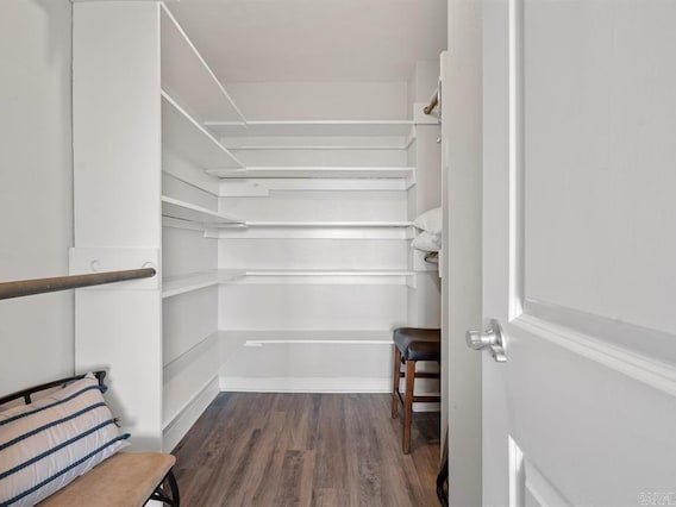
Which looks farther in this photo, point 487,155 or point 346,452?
point 346,452

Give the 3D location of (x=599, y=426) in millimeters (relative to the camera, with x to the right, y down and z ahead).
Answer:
(297, 197, 443)

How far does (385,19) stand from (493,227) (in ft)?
6.45

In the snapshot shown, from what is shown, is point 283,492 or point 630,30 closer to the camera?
point 630,30

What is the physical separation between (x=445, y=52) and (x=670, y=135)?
1519 millimetres

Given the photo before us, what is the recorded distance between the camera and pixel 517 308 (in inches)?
25.8

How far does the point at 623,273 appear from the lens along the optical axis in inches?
16.6

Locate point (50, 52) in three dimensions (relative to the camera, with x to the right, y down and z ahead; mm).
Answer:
(-989, -690, 1309)

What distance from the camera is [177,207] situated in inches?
68.0

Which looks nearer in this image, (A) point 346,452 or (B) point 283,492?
(B) point 283,492

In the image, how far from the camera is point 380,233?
3047 millimetres

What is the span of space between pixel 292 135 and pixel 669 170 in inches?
111

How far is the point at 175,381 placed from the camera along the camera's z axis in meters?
1.85

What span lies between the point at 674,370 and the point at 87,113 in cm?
170

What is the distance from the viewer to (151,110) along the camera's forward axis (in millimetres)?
1378

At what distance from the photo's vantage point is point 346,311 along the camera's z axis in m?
3.07

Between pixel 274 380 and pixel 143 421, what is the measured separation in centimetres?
170

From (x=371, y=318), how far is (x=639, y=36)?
2769 millimetres

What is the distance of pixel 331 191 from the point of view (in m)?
3.08

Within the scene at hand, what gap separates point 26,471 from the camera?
0.91 m

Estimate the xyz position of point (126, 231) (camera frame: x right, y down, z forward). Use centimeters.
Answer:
(-77, -8, 139)

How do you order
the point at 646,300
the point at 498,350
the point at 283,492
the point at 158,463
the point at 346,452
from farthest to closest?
1. the point at 346,452
2. the point at 283,492
3. the point at 158,463
4. the point at 498,350
5. the point at 646,300

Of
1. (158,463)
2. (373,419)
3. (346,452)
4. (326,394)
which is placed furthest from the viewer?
(326,394)
